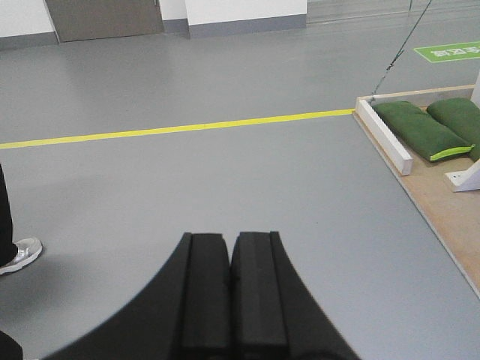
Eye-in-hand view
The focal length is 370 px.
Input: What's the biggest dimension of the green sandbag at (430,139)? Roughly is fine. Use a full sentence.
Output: The length of the green sandbag at (430,139) is about 0.41 m.
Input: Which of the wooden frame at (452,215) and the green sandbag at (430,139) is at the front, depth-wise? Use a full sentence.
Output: The wooden frame at (452,215) and the green sandbag at (430,139) differ in depth, and the closer of them is the wooden frame.
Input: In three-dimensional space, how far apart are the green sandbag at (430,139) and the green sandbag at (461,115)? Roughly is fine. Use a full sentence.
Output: In the real scene, the green sandbag at (430,139) and the green sandbag at (461,115) are separated by 0.25 m, point to point.
